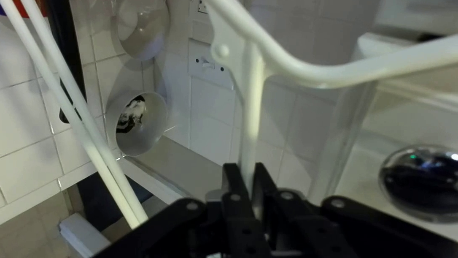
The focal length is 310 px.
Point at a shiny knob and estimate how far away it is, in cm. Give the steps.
Position in the image: (422, 183)
Endpoints: (418, 145), (418, 217)
Span in the image = 217 - 145 = 72 px
Actual span: about 2.7 cm
Depth = focal length * actual span / span in the image = 310 * 2.7 / 72 = 11.6 cm
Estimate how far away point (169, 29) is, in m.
0.612
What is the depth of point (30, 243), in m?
1.868
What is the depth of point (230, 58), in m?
0.148
